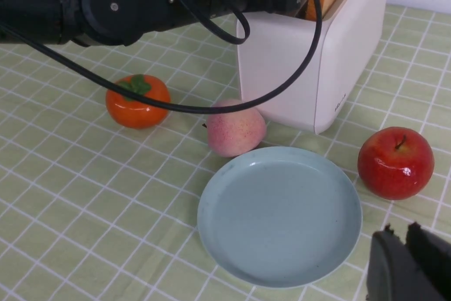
the round light blue plate measured width ... 0.19 meters
depth order the red apple vs the glossy orange persimmon - farther ... the glossy orange persimmon
the round light blue plate camera range ... 0.47 meters
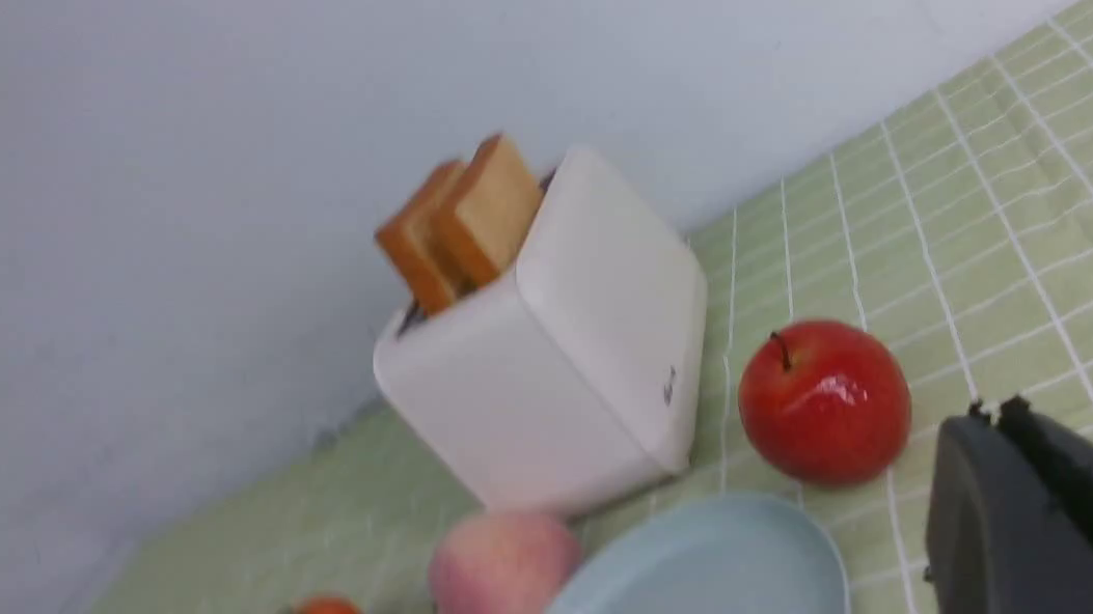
the red apple at (825,394) measured width ... 0.08 meters
the round light blue plate camera range ... 0.46 meters
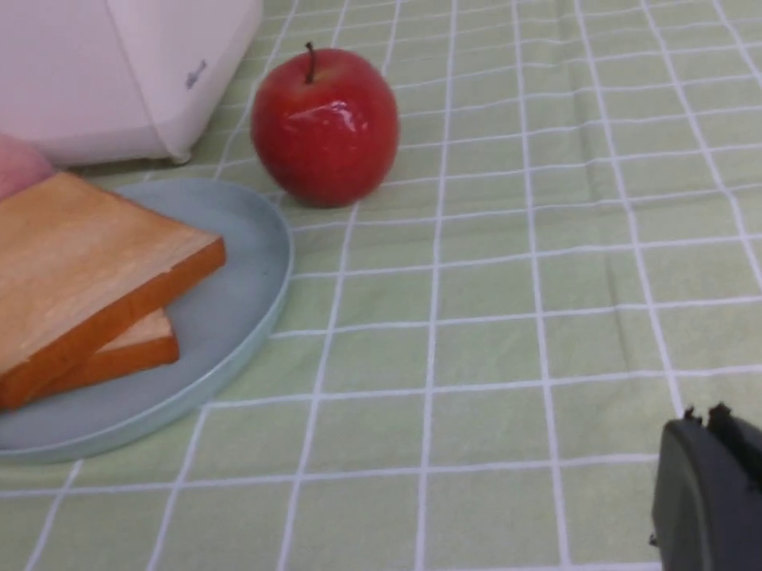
the red apple camera range ... 0.36 meters
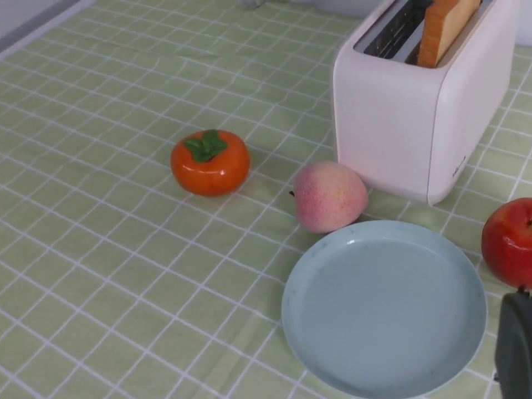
the red apple camera range ... 0.43 meters
